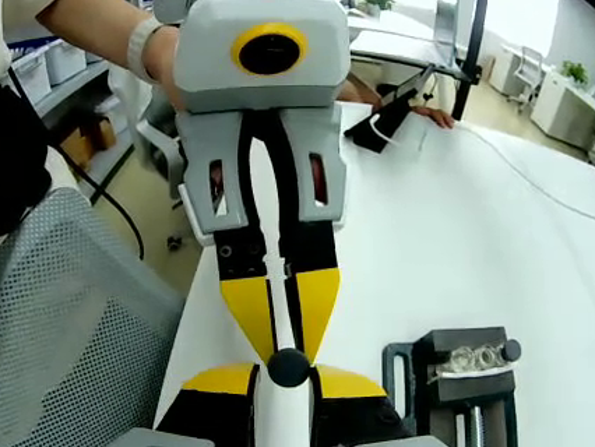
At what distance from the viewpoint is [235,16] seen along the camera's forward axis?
0.260 ft

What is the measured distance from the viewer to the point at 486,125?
8.352 ft

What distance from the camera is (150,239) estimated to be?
1209mm

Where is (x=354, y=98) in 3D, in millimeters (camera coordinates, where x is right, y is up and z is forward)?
(136, 292, 643)

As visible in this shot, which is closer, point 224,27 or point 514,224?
point 224,27

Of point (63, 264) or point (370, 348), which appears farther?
point (370, 348)

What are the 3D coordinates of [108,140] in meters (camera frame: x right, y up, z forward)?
(-1.123, 0.502, 1.460)

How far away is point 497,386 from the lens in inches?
6.62

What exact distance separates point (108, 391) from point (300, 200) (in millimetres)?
224

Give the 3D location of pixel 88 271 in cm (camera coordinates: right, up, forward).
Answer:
(-16.5, -3.9, 19.0)

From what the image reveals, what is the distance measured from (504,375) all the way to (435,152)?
15.45 inches

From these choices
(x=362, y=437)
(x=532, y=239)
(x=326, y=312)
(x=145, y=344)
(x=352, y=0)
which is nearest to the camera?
(x=362, y=437)

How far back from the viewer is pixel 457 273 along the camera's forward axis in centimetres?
29.9

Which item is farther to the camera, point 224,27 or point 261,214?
point 261,214

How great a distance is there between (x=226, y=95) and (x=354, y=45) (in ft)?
2.15

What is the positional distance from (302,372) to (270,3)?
14.1cm

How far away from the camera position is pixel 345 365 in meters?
0.23

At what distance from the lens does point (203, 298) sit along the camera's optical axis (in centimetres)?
26.6

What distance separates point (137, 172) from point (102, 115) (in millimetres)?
432

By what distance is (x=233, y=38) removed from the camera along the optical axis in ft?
0.29

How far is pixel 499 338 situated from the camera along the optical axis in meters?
0.20

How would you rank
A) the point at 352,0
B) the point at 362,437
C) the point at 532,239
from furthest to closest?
the point at 352,0
the point at 532,239
the point at 362,437

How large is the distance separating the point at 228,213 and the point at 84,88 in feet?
5.94
